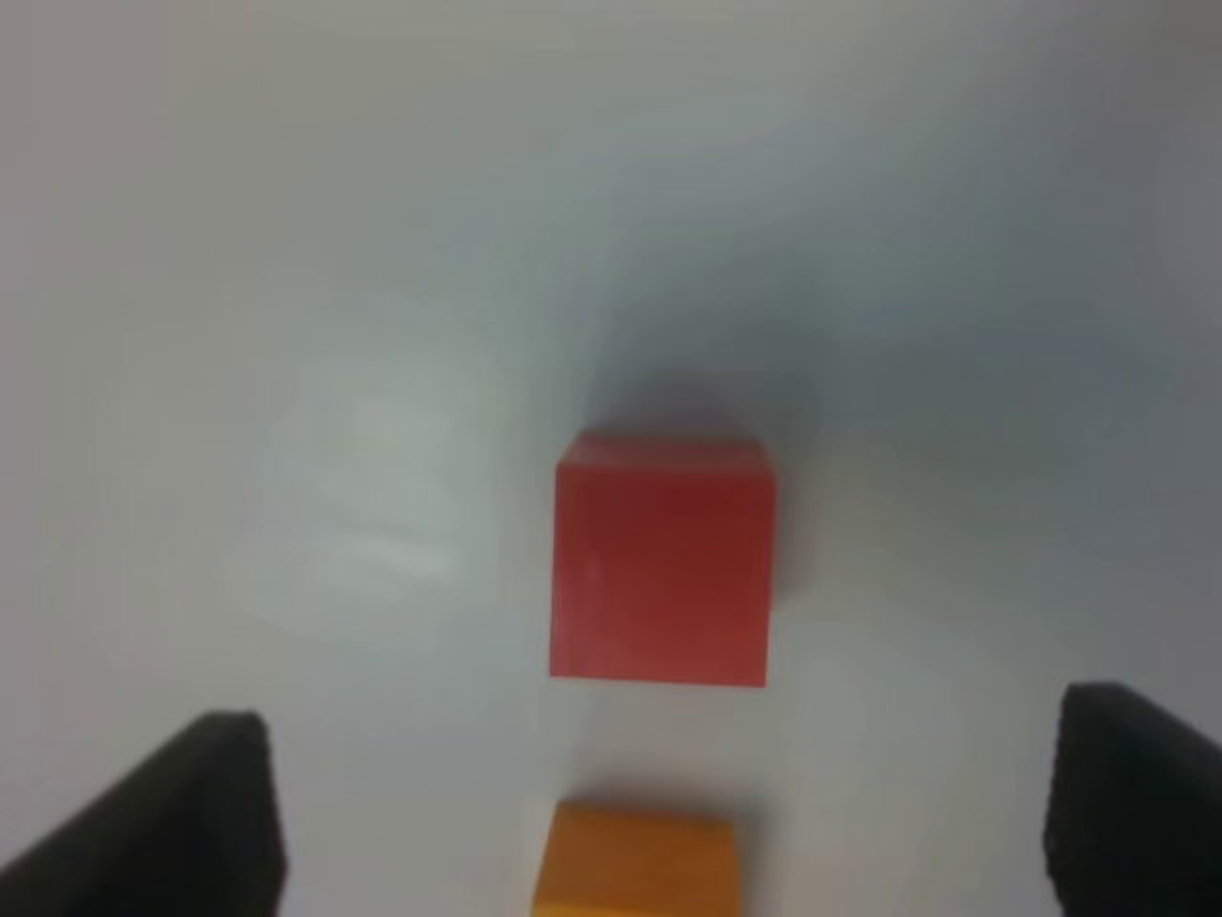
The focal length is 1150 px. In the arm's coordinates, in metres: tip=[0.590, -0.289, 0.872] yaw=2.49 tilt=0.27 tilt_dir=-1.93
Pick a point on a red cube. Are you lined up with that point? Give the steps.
Red cube: at (663, 520)
Spot straight below the gripper: (670, 573)
Error right in the picture: about -0.001 m
Error up in the picture: about 0.009 m
Picture right, in the arm's axes = (cos(yaw), sin(yaw)) = (cos(2.49), sin(2.49)) = (-0.795, 0.606)
Picture up, in the arm's axes = (-sin(yaw), cos(yaw)) = (-0.606, -0.795)
Move = error right * picture right + error up * picture up = -0.001 * (-0.795, 0.606) + 0.009 * (-0.606, -0.795) = (-0.005, -0.008) m
Goal = tip + move = (0.590, -0.289) + (-0.005, -0.008) = (0.585, -0.297) m
Length of the move = sqrt((-0.005)^2 + (-0.008)^2) = 0.009 m
Lined up (within 0.02 m)? 0.009 < 0.02, so yes
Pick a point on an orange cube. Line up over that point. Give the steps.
Orange cube: at (613, 864)
Spot straight below the gripper: (670, 573)
Error right in the picture: about -0.012 m
Error up in the picture: about -0.065 m
Picture right, in the arm's axes = (cos(yaw), sin(yaw)) = (cos(2.49), sin(2.49)) = (-0.795, 0.606)
Picture up, in the arm's axes = (-sin(yaw), cos(yaw)) = (-0.606, -0.795)
Move = error right * picture right + error up * picture up = -0.012 * (-0.795, 0.606) + (-0.065) * (-0.606, -0.795) = (0.049, 0.044) m
Goal = tip + move = (0.590, -0.289) + (0.049, 0.044) = (0.639, -0.245) m
Length of the move = sqrt(0.049^2 + 0.044^2) = 0.066 m
Lined up before the move (within 0.02 m)? 0.066 >= 0.02, so no
